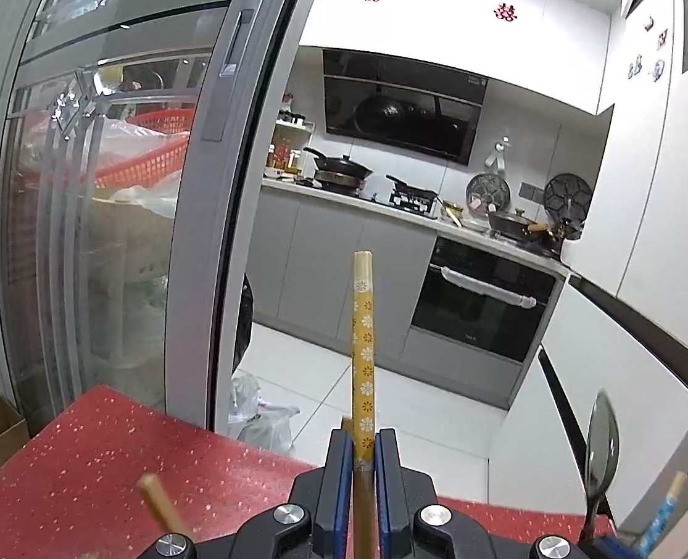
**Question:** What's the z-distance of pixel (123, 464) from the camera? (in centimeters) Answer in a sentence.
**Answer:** From the viewpoint of this photo, pixel (123, 464) is 32.5 centimeters away.

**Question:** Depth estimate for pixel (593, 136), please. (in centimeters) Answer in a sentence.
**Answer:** In camera coordinates, pixel (593, 136) has a depth of 174.6 centimeters.

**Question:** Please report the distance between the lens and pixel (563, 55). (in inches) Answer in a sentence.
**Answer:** The range from the camera to pixel (563, 55) is 55.8 inches.

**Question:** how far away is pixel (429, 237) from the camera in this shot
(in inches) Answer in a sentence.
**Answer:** The camera sees pixel (429, 237) at a depth of 66.2 inches.

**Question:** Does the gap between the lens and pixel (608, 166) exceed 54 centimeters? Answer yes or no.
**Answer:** yes

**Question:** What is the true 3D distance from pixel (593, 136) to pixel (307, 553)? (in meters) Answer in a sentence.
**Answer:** Pixel (307, 553) lies at a distance from pixel (593, 136) of about 2.392 meters.

